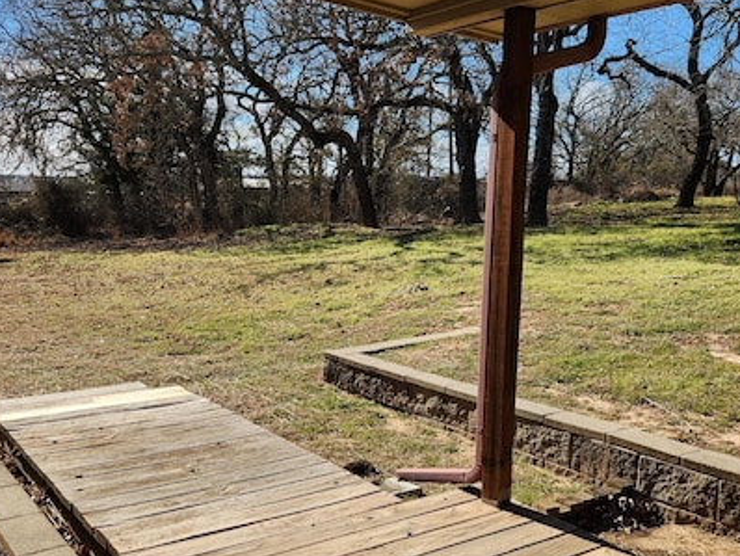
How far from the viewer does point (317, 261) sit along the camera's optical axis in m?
11.7

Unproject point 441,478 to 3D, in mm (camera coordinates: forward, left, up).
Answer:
(3163, -303, -867)

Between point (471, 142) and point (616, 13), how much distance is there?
1427 cm

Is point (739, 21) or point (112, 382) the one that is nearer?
point (112, 382)

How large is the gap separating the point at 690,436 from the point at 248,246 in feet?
37.4

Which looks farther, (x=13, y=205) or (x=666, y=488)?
(x=13, y=205)

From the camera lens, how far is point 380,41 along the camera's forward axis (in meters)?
15.1

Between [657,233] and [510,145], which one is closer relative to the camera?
[510,145]

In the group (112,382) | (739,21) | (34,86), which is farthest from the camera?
(34,86)

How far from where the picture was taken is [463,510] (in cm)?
282

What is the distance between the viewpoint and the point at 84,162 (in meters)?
19.4

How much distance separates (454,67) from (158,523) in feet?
47.0

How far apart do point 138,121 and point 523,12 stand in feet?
54.2

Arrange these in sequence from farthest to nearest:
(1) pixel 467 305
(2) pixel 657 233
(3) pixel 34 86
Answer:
(3) pixel 34 86, (2) pixel 657 233, (1) pixel 467 305

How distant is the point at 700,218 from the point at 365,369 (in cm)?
1067

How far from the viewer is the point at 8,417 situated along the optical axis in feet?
12.6

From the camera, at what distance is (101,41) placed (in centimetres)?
1692

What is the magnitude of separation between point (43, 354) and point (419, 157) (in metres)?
15.3

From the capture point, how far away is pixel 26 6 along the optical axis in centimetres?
1684

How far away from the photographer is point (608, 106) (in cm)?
2507

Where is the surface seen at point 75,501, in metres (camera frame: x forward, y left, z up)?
(2.78, 1.17, -0.88)

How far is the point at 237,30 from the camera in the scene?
15750 millimetres

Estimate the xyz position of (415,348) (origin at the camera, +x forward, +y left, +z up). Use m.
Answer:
(5.87, -0.35, -0.57)
